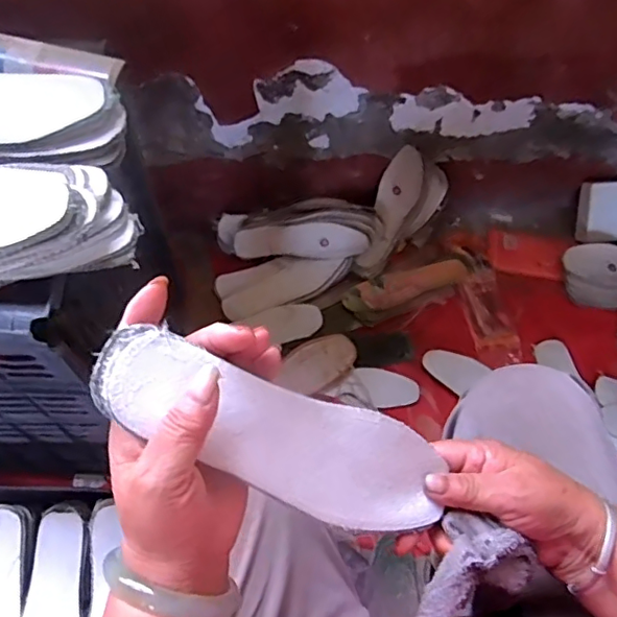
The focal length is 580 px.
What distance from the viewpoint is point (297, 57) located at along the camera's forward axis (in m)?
0.81

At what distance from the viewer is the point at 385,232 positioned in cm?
104.4

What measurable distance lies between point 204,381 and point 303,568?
233 millimetres

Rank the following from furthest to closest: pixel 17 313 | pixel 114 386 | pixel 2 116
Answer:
pixel 2 116
pixel 17 313
pixel 114 386

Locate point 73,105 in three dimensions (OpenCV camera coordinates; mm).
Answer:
(-201, -170, 526)

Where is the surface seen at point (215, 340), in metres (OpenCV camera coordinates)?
(-0.048, 0.018, 0.300)

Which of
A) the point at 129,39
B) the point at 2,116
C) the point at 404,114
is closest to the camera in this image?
the point at 2,116

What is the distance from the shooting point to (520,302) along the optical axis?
1.01 m

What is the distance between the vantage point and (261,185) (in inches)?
39.89

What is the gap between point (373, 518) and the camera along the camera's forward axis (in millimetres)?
337

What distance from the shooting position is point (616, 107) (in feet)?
3.11

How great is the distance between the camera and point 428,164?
0.98 m

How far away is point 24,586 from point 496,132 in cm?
92.9

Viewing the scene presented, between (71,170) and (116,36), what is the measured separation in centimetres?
34.6

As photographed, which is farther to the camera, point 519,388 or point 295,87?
point 295,87

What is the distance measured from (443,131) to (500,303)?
29.8 cm

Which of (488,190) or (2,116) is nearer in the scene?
(2,116)

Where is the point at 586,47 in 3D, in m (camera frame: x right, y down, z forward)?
(0.374, -0.346, 0.843)

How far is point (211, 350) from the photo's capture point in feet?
0.99

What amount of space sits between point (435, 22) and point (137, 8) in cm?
36.9

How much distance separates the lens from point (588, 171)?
1069mm

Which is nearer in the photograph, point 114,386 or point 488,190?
point 114,386

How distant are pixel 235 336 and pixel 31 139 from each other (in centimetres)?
33.2
